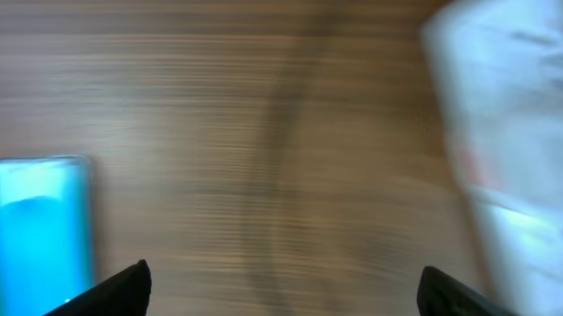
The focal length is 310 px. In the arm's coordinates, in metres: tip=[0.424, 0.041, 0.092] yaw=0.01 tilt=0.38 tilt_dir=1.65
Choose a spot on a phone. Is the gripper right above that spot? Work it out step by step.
Phone: pixel (35, 188)
Spot straight below the gripper: (289, 213)
Gap right in the picture ≈ -0.166 m
Gap up in the picture ≈ 0.016 m
Picture right, in the arm's axes = (cos(yaw), sin(yaw)) = (cos(0.01), sin(0.01)) = (1.000, 0.010)
Picture up, in the arm's axes = (-sin(yaw), cos(yaw)) = (-0.010, 1.000)
Move = gap right · picture right + gap up · picture up = -0.166 · (1.000, 0.010) + 0.016 · (-0.010, 1.000) = (-0.166, 0.014) m
Target = tip + move = (0.424, 0.041) + (-0.166, 0.014) = (0.258, 0.055) m
Distance to move = √((-0.166)² + 0.014²) = 0.167 m
Lined up (within 0.02 m)? 0.167 ≥ 0.02, so no
